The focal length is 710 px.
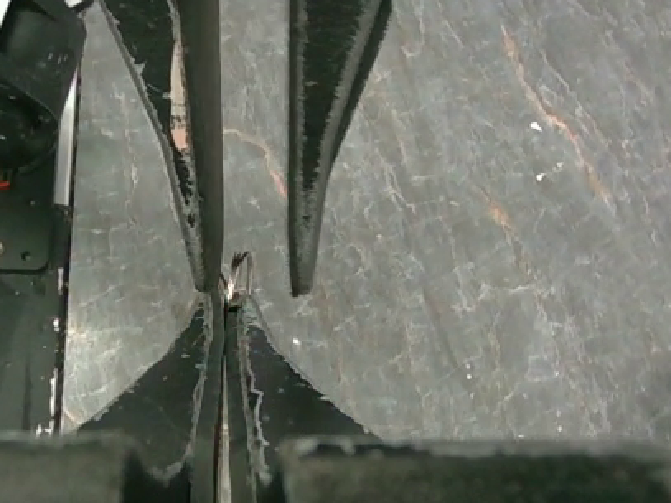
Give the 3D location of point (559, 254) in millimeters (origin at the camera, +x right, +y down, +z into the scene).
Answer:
(176, 2, 599)

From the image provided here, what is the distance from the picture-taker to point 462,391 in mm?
538

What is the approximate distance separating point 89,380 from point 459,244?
296 millimetres

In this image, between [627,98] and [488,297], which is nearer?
[488,297]

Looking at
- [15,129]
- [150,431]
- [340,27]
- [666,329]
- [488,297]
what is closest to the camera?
[150,431]

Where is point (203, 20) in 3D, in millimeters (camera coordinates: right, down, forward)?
(-29, -51, 153)

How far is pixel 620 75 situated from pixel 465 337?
0.993 feet

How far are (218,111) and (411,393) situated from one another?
385 millimetres

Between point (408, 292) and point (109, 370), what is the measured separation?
0.226 metres

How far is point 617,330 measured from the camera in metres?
0.594

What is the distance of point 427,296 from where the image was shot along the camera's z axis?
55.3cm

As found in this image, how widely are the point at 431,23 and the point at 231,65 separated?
0.187m

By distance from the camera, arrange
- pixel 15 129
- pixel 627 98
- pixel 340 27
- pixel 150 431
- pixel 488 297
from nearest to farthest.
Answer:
pixel 150 431
pixel 340 27
pixel 15 129
pixel 488 297
pixel 627 98

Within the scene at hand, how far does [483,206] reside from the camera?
1.941 ft

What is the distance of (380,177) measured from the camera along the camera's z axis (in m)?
0.571

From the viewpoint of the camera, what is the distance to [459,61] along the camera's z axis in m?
0.629

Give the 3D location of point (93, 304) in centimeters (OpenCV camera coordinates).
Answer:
(-16.6, 3.6, 47.1)

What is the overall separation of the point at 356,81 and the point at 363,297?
1.325ft

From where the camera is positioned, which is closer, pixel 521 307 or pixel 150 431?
pixel 150 431

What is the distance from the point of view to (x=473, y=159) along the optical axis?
0.603m

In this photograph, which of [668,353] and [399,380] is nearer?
[399,380]

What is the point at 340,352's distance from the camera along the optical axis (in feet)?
1.700

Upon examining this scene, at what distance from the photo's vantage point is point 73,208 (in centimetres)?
48.7
